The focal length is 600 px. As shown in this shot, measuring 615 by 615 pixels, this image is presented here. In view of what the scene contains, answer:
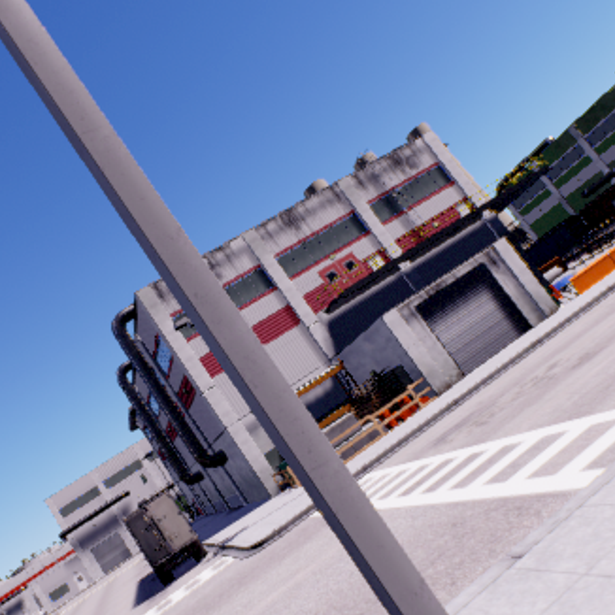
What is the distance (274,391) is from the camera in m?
2.76

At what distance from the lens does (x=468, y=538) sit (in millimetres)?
9970

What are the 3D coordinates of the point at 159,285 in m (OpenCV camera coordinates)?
(-9.41, -1.24, 37.16)

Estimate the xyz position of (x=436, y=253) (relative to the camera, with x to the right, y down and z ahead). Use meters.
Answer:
(8.53, -3.42, 43.68)

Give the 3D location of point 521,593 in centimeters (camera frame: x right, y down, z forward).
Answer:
(228, 312, 658)

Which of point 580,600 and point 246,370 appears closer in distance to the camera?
point 246,370

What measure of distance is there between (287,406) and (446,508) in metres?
10.7

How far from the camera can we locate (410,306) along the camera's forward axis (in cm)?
3218

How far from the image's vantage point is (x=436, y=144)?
46.8 metres

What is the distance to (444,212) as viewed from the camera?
4088cm

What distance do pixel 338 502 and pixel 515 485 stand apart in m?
9.53

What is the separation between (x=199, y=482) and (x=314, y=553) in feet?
126

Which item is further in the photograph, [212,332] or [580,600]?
[580,600]

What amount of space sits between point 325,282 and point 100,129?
37.5m

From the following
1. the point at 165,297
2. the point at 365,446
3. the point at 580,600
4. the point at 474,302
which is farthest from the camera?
the point at 165,297

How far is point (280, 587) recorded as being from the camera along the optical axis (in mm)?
14311

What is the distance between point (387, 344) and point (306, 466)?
98.4ft

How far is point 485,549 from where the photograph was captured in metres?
9.10

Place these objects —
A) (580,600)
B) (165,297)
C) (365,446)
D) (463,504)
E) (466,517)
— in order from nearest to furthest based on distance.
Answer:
(580,600) → (466,517) → (463,504) → (365,446) → (165,297)

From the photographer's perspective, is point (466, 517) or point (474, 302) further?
point (474, 302)

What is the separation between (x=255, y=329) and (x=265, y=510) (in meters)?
11.8

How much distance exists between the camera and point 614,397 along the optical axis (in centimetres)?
1294

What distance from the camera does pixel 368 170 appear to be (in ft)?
146
